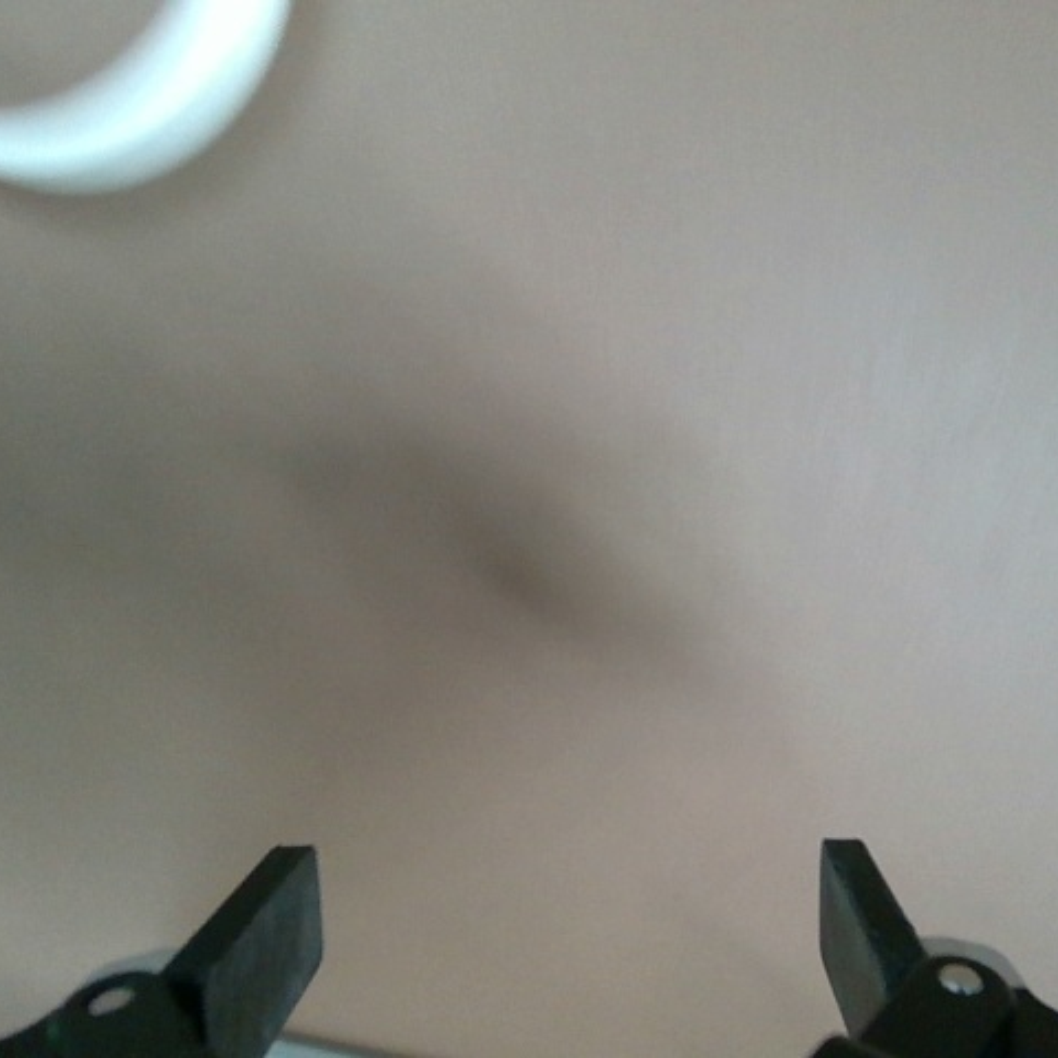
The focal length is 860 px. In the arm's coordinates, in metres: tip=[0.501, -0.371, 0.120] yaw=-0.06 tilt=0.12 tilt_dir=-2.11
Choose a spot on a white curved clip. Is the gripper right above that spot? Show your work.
White curved clip: at (148, 111)
Going straight down, the gripper lands at: (619, 650)
Offset right in the image ≈ -0.132 m
Offset up in the image ≈ 0.168 m
Image right, in the arm's axes = (cos(yaw), sin(yaw)) = (cos(-0.06), sin(-0.06)) = (0.998, -0.060)
Image up, in the arm's axes = (-sin(yaw), cos(yaw)) = (0.060, 0.998)
Move = offset right × image right + offset up × image up = -0.132 × (0.998, -0.060) + 0.168 × (0.060, 0.998) = (-0.122, 0.176) m
Target = tip + move = (0.501, -0.371) + (-0.122, 0.176) = (0.379, -0.195) m
Length of the move = √((-0.122)² + 0.176²) = 0.214 m
Lined up (within 0.02 m)? 0.214 ≥ 0.02, so no
